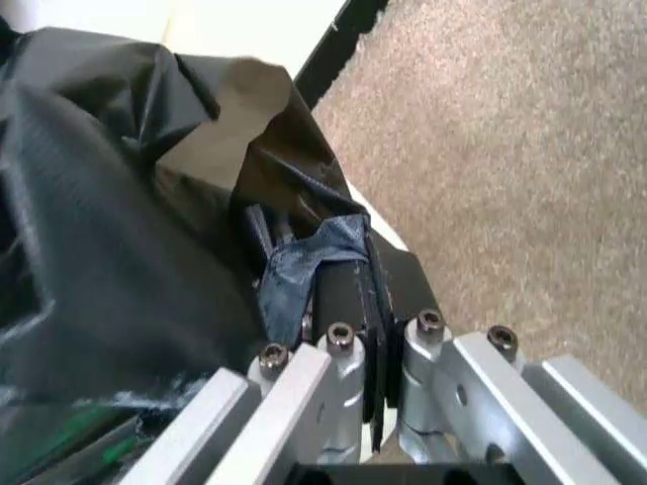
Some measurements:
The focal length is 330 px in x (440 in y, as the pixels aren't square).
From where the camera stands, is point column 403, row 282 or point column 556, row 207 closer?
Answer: Point column 403, row 282 is nearer.
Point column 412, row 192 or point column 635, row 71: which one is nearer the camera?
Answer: point column 635, row 71
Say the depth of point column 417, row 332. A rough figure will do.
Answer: Its depth is about 9cm.
